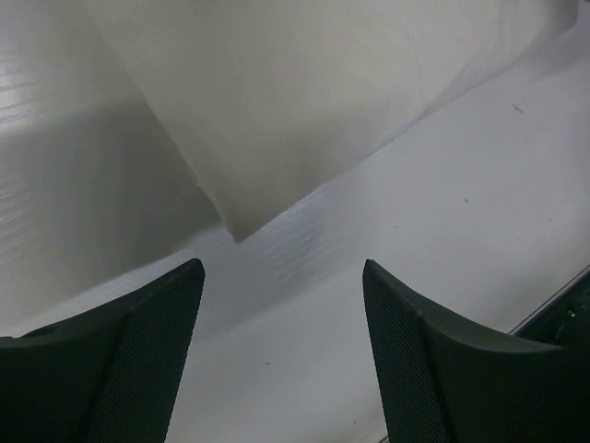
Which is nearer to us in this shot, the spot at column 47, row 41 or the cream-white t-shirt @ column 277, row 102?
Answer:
The spot at column 47, row 41
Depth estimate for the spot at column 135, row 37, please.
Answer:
Approx. 12.2cm
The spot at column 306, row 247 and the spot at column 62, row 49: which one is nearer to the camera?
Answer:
The spot at column 62, row 49
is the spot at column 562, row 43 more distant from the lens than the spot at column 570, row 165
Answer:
No
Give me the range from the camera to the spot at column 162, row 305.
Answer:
Approx. 10.3cm
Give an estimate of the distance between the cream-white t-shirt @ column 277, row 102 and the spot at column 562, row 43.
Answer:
Approx. 23.5cm
